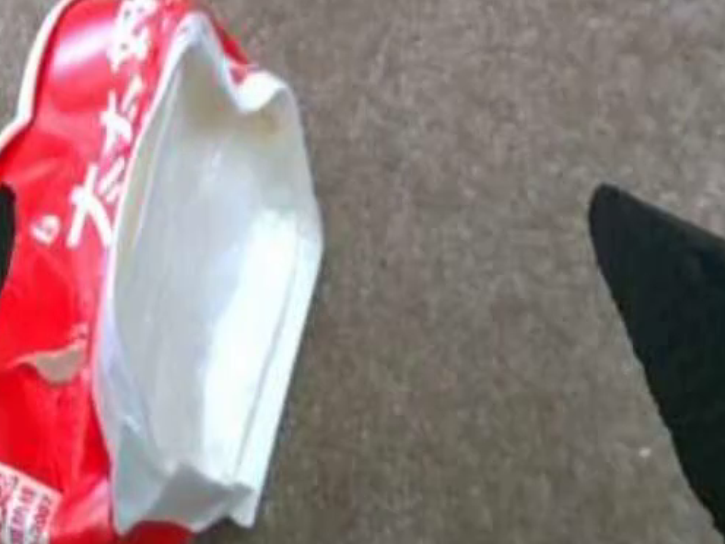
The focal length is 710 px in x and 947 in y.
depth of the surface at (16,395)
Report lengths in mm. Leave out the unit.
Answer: 152
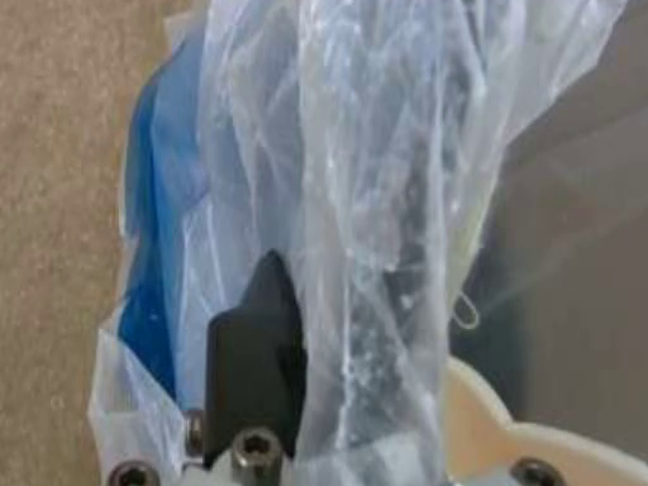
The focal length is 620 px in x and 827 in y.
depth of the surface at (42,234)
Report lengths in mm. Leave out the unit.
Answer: 400
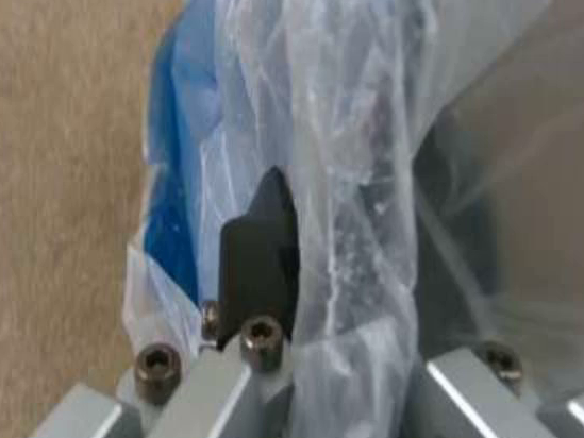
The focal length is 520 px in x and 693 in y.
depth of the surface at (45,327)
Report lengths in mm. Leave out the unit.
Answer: 328
